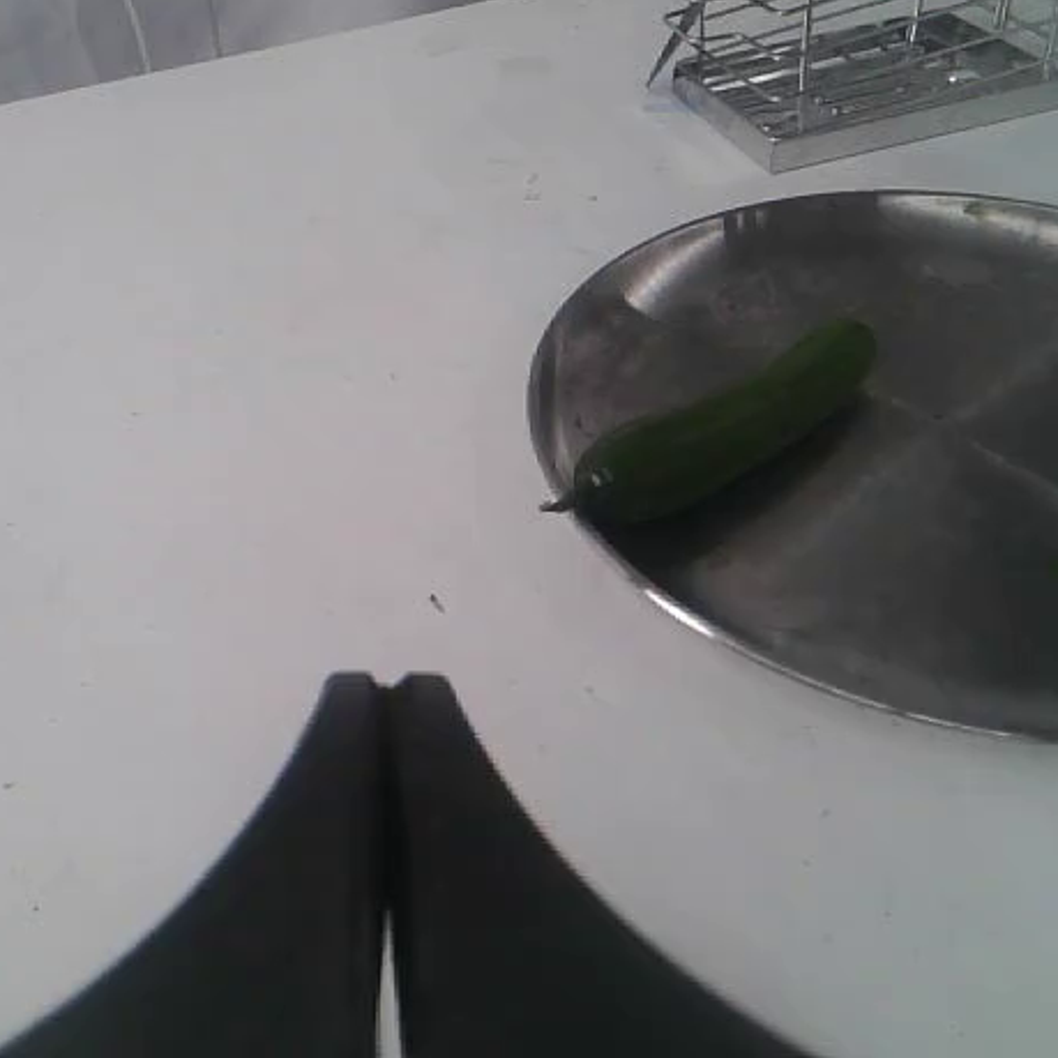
The green chilli vegetable at pixel (722,427) measures 2.7cm across.
The distance between the lens and the green chilli vegetable at pixel (722,427) is 32.9cm.
The camera sees the round steel plate at pixel (932,572) at a depth of 30.8cm.
